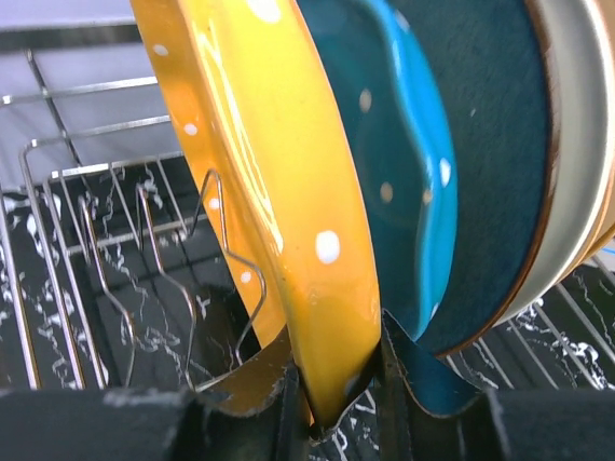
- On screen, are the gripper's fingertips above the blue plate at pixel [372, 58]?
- no
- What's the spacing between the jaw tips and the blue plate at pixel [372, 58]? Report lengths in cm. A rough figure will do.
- 9 centimeters
